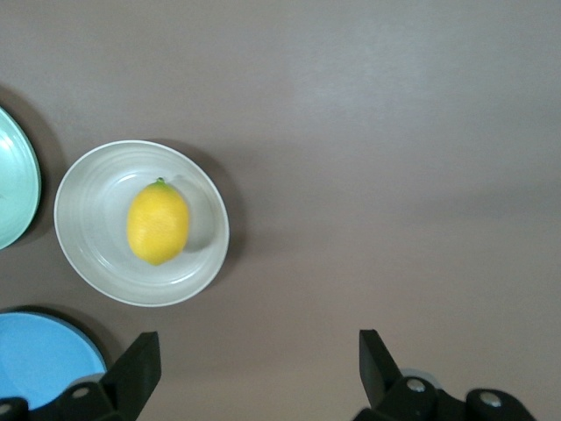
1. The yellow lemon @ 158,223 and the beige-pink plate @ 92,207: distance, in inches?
Approx. 4.4 in.
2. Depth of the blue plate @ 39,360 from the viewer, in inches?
Approx. 17.7 in.
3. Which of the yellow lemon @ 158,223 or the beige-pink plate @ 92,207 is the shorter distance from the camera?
The yellow lemon.
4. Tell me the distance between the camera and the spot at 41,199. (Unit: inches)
Approx. 15.8 in.
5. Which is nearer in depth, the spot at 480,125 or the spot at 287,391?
The spot at 480,125.
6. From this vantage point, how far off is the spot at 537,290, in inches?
Approx. 16.9 in.
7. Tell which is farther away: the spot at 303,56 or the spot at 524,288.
The spot at 524,288.
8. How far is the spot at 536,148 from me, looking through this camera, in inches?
Approx. 15.0 in.
